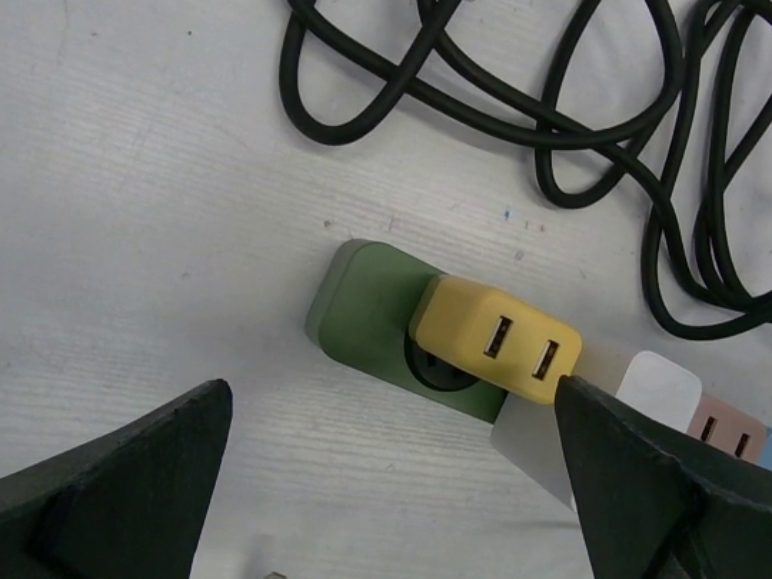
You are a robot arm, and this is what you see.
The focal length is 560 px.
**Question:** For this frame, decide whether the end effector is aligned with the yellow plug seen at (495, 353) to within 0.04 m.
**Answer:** Yep

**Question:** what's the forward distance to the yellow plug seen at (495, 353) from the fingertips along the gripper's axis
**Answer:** 0.6 in

